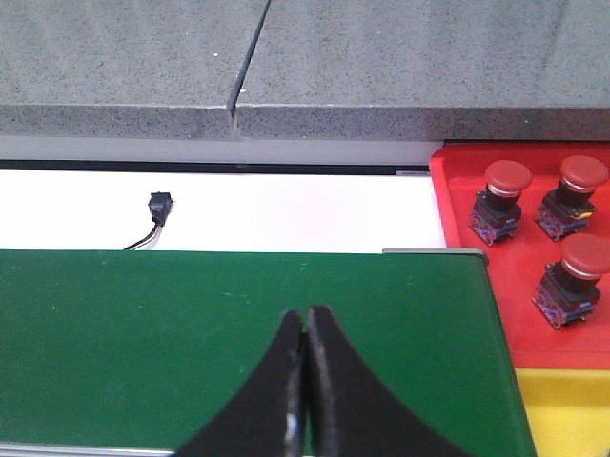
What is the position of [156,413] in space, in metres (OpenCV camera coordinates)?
(-0.087, 0.117, 0.283)

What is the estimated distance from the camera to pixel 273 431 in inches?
2.56

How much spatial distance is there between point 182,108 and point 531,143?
0.35m

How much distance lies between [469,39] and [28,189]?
1.748 ft

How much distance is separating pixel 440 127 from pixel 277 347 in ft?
1.37

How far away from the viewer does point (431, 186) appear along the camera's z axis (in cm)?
51.2

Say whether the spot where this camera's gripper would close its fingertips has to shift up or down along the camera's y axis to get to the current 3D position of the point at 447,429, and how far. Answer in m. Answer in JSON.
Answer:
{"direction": "down", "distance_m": 0.089}

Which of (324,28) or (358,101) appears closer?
(358,101)

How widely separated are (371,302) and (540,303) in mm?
161

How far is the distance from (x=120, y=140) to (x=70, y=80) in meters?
0.08

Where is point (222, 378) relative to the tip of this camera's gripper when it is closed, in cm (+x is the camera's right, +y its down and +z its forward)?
(-5.3, 6.9, 18.0)

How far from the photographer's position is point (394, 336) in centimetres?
31.2

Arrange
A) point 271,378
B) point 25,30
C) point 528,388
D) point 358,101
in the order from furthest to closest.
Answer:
point 25,30, point 358,101, point 528,388, point 271,378

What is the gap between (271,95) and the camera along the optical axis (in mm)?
477

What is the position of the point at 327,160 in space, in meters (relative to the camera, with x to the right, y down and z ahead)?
(0.029, -0.066, 0.537)

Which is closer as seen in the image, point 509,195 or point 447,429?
point 447,429

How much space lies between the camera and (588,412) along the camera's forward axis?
336 mm

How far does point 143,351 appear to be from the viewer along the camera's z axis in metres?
0.31

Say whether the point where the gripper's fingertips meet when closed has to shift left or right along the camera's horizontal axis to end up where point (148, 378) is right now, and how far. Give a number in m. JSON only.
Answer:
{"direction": "left", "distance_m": 0.100}

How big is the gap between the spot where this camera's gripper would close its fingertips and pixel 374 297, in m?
0.22

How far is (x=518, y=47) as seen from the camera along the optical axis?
0.53m

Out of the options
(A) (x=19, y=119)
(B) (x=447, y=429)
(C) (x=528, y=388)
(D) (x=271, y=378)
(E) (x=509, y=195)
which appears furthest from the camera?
(A) (x=19, y=119)

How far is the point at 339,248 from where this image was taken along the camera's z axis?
458 millimetres

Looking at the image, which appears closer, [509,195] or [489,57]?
[509,195]

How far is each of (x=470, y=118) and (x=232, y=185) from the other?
0.26m

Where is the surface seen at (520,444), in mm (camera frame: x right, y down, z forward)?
(121, 126, 262)

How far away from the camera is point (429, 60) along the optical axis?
20.24 inches
